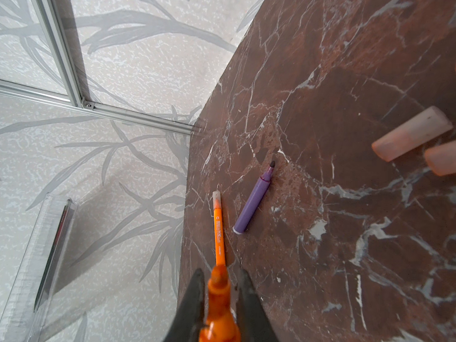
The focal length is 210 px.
From the camera's view, does the gripper sit left or right of the purple pen at pixel (253, 204)?
Left.
In this gripper-camera shot, is the orange pen at pixel (219, 229) positioned more than 0.1 m from the fingertips, measured point to point?
Yes.
